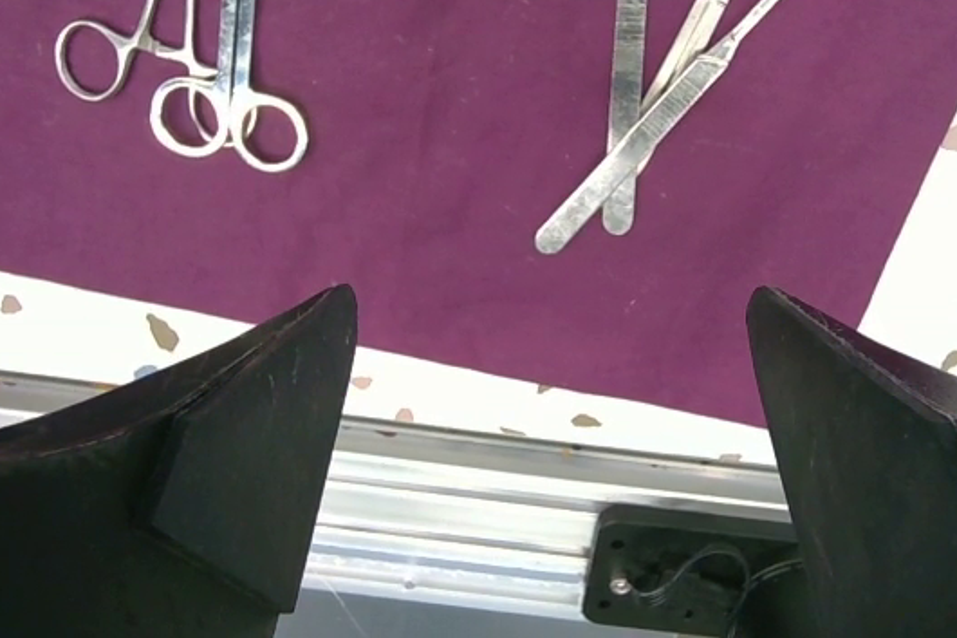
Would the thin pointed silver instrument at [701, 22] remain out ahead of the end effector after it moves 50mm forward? yes
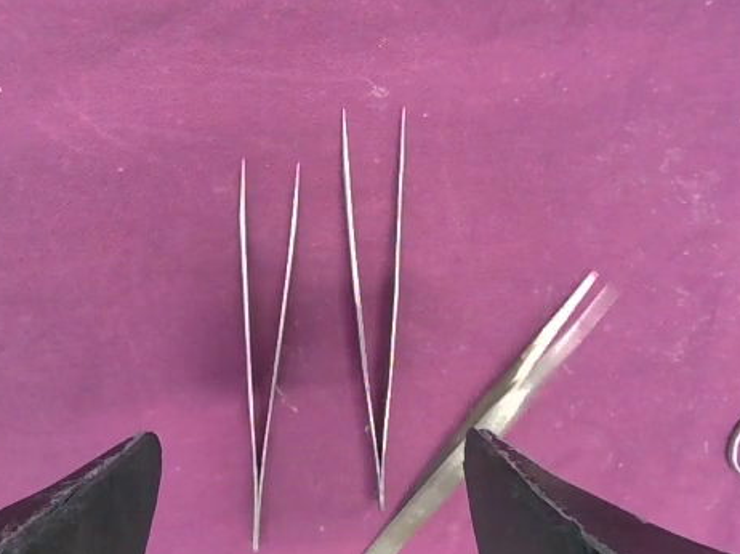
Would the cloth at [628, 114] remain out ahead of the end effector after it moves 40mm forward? yes
